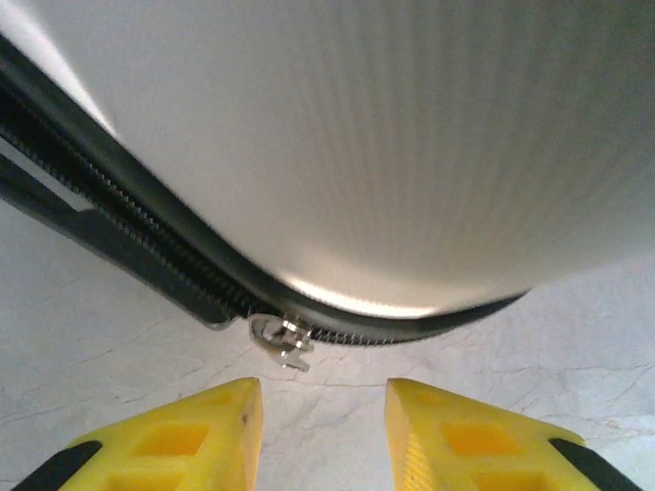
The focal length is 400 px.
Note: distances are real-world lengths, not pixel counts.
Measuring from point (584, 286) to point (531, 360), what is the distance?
0.058 metres

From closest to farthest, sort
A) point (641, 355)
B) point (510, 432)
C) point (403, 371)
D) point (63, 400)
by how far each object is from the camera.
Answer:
point (510, 432), point (63, 400), point (403, 371), point (641, 355)

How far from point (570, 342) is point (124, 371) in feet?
0.733

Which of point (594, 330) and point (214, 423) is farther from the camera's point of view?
point (594, 330)

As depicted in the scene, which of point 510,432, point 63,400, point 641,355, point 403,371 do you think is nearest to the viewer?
point 510,432

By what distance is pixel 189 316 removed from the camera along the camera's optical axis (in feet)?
0.590

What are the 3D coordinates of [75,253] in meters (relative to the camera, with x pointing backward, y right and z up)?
(-0.177, -0.109, -0.003)

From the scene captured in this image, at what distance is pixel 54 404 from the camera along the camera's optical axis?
16.1cm

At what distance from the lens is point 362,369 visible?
0.621 feet

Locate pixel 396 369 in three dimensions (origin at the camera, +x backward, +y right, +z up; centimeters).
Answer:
(-19.3, 3.6, -5.9)

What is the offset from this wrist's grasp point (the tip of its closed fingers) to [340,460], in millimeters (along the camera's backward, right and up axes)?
(-84, 7, -59)

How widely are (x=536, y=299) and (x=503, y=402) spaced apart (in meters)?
0.060

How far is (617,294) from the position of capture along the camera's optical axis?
231 mm

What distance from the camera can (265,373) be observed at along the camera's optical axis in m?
0.180

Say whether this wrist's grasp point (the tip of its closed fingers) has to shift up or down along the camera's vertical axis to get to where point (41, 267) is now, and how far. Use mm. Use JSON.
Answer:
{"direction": "up", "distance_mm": 26}

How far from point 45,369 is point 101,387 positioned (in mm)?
23

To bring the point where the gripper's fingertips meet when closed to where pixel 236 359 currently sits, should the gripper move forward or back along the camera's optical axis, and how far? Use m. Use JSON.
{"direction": "forward", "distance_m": 0.086}

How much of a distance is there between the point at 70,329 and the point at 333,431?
0.122 metres

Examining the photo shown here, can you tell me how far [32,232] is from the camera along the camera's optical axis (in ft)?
0.577

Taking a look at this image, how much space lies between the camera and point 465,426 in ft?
0.229

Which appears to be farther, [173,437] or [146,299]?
[146,299]

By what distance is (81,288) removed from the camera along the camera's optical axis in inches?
6.84

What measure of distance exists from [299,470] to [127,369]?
0.279 feet

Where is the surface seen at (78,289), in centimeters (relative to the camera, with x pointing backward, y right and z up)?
(-17.3, -10.6, -1.9)

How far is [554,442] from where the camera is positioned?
0.061 meters

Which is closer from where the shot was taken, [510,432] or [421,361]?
[510,432]

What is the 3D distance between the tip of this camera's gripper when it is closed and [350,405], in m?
0.099
